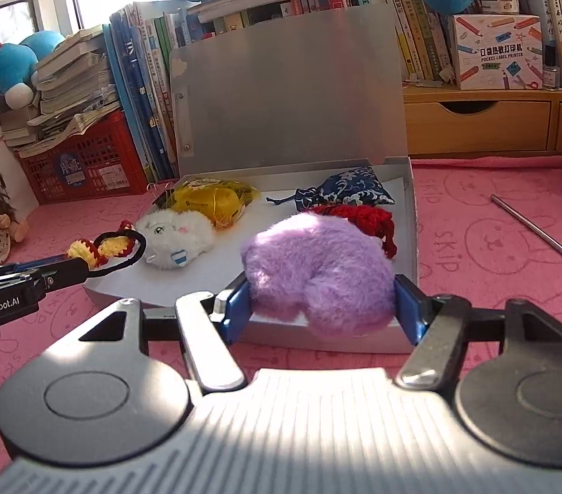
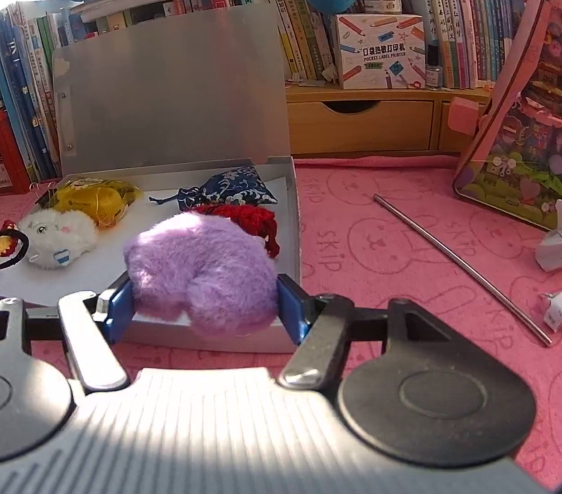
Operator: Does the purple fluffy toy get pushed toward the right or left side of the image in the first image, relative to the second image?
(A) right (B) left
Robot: (A)
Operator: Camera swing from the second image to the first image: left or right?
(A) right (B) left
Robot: (B)
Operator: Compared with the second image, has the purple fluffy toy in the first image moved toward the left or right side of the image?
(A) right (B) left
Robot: (A)
